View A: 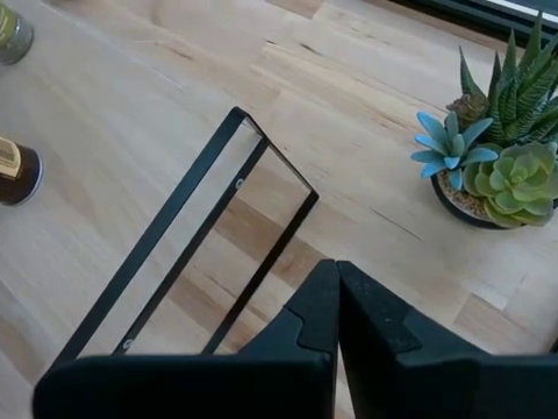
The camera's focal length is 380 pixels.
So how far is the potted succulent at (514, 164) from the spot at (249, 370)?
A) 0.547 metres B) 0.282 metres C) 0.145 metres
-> B
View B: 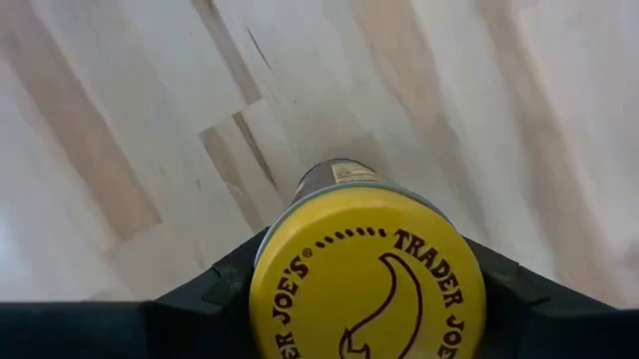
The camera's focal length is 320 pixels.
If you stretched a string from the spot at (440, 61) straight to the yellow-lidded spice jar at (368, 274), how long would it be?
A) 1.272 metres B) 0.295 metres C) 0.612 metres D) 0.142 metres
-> D
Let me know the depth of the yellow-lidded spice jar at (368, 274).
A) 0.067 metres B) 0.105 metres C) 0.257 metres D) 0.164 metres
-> A
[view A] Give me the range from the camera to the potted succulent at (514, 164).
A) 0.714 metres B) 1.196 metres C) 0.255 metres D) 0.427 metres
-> C
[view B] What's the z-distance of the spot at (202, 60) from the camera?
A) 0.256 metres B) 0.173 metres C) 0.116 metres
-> B
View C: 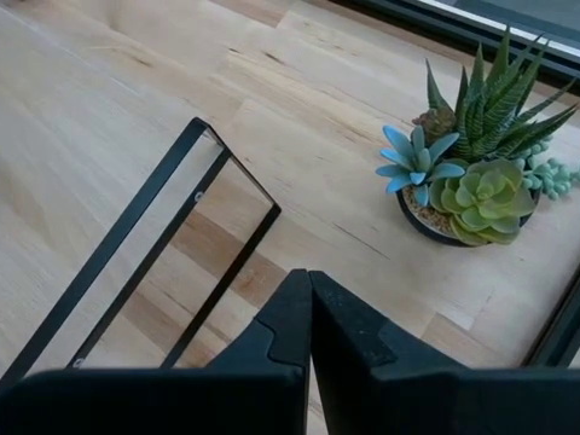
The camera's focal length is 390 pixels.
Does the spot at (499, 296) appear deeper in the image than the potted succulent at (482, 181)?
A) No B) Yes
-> B
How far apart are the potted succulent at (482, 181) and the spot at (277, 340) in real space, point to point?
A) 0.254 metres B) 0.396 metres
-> A
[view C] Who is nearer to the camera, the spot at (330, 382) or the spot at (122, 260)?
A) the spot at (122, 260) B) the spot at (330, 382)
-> B
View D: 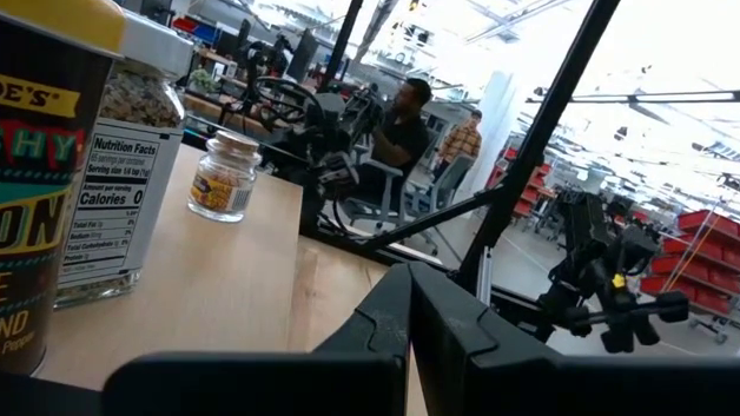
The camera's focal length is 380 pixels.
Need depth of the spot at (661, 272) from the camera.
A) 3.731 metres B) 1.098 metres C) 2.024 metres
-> A
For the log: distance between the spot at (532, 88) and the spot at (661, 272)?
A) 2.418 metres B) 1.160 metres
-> A
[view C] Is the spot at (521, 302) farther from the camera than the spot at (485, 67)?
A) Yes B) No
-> B
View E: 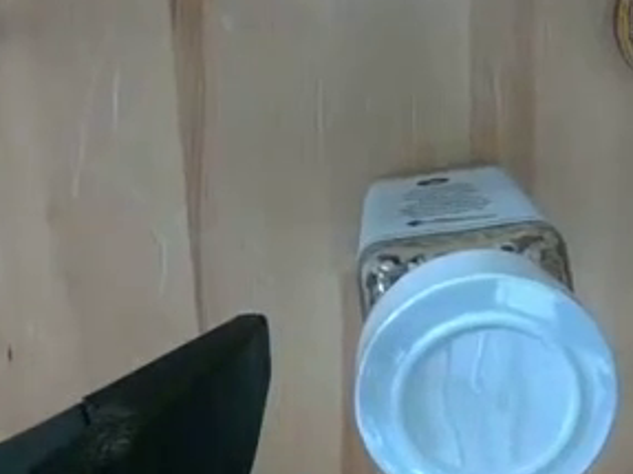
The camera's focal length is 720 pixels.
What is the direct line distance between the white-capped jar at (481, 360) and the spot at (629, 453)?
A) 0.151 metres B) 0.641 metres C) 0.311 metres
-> A
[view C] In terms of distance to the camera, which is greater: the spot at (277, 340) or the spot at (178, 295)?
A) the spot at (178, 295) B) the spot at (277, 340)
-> A
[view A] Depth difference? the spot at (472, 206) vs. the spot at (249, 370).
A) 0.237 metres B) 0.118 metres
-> A
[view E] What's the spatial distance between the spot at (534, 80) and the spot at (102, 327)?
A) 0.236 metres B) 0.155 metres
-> B
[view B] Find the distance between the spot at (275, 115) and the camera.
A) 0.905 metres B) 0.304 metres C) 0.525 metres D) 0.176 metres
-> D
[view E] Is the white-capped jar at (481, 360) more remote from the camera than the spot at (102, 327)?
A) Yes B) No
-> B
